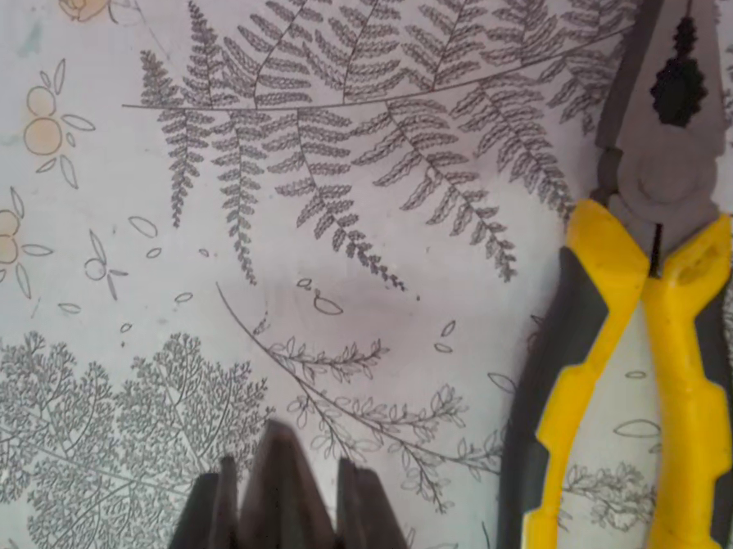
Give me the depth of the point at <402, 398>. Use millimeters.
About 168 mm.
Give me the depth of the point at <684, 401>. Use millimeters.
About 150 mm.
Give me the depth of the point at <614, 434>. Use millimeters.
About 169 mm.
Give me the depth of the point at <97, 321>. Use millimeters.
About 165 mm.
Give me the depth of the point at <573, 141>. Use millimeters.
About 152 mm.
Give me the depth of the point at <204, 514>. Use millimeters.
About 84 mm.
